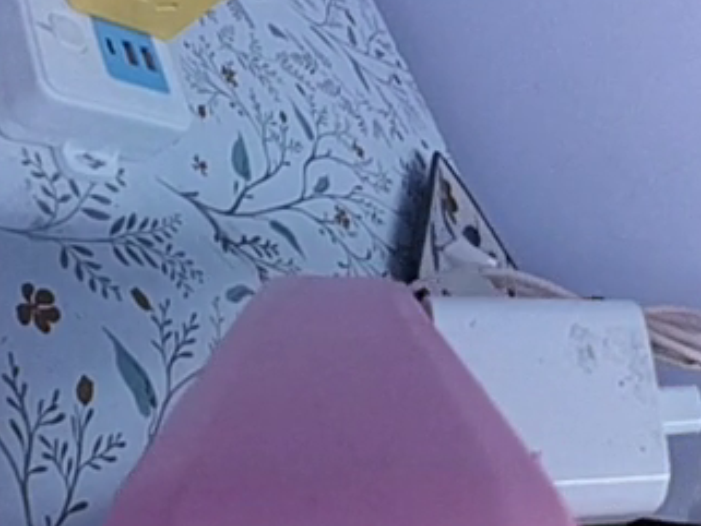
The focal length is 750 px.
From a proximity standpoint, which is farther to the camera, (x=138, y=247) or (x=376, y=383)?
(x=138, y=247)

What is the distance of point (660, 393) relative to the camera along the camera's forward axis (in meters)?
0.137

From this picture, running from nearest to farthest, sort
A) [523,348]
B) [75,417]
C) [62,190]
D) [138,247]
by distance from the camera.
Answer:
[523,348]
[75,417]
[62,190]
[138,247]

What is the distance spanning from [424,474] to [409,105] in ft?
2.143

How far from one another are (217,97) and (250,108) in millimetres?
30

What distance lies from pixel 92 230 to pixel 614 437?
0.194 meters

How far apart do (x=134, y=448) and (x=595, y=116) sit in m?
0.619

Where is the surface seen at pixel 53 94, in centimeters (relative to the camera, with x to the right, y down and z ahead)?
(-9.4, -5.4, 22.1)

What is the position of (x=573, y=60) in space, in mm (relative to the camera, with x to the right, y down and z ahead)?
(228, -210, 725)

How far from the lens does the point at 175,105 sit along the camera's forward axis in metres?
0.276

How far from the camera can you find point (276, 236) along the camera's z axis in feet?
1.185

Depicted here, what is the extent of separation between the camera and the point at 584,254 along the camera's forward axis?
719 millimetres

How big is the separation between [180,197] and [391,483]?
0.887 ft

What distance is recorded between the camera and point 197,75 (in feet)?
1.199

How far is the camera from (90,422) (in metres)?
0.213

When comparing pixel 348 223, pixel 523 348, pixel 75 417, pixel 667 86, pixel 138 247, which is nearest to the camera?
pixel 523 348

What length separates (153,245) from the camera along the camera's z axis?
27.7 cm

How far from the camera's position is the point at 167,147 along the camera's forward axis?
0.285 metres

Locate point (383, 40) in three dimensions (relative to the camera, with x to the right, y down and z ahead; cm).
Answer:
(3.3, -22.1, 71.7)

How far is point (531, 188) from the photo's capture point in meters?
0.744

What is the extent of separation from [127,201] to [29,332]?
0.082 meters

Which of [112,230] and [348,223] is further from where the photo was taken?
[348,223]

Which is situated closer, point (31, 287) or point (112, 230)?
point (31, 287)
